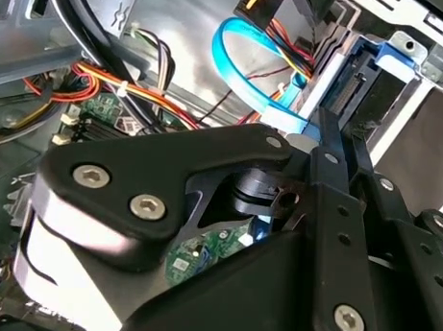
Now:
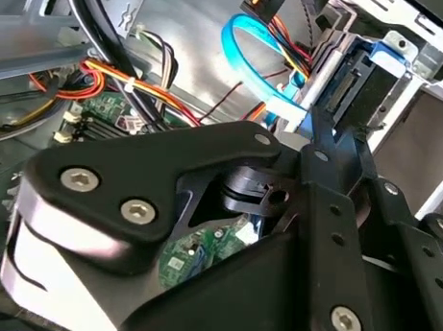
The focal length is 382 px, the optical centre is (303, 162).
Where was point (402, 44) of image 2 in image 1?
[409, 46]
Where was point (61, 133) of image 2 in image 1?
[60, 136]
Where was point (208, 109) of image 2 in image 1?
[209, 108]
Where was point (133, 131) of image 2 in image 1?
[132, 133]
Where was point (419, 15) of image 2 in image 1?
[428, 15]
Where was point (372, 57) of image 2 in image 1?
[378, 61]
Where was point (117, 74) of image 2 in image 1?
[109, 78]
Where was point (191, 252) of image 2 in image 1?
[196, 254]
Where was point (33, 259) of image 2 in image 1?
on the gripper
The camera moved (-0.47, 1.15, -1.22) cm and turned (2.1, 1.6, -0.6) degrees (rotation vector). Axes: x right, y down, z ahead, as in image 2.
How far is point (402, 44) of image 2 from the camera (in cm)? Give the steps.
In image 1: (409, 46)
Lens distortion: small
Corrected for the turn = (409, 46) rotated by (-2.1, -1.6, 0.6) degrees = (398, 63)
Disparity in y = 63 − 44 = 19 px
Pixels from centre = 63 − 162 = -99 px
Depth = (focal length × move down − pixels from centre × move ahead) / disparity = (382 × 1.15 − (-99) × (-1.22)) / 19 = (439.3 − 120.78) / 19 = 318.52 / 19 = 16.8 cm
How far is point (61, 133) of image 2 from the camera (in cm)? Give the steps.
In image 1: (60, 136)
Lens distortion: small
Corrected for the turn = (60, 136) rotated by (-2.1, -1.6, 0.6) degrees = (45, 147)
Disparity in x = 45 − 61 = -16 px
Pixels from centre = 45 − 303 = -258 px
Depth = (focal length × move right − pixels from centre × move ahead) / disparity = (382 × (-0.47) − (-258) × (-1.22)) / (-16) = (-179.54 − 314.76) / (-16) = -494.3 / (-16) = 30.9 cm
